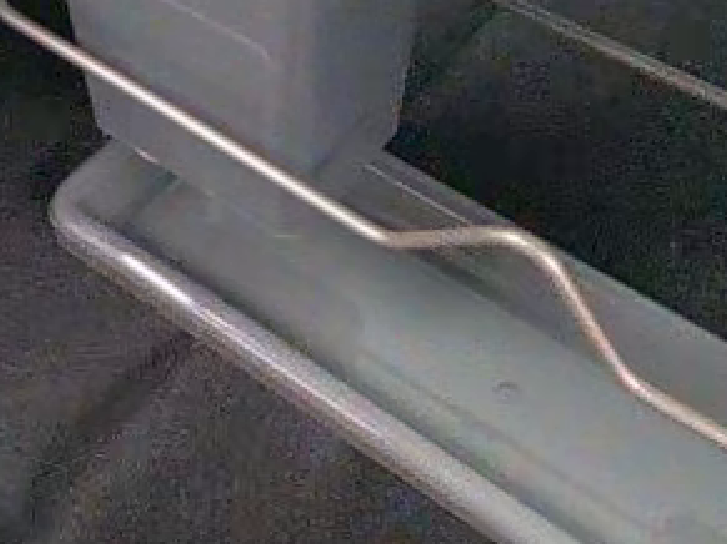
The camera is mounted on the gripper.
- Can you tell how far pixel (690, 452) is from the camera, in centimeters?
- It's about 23.1 cm away.
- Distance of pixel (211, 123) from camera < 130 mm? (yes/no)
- No
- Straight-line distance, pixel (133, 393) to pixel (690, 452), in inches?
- The distance is about 5.0 in.
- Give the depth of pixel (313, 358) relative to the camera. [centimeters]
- It's roughly 23.7 cm from the lens.
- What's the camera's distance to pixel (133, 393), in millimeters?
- Approximately 233 mm.
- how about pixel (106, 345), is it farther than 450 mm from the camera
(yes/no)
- No
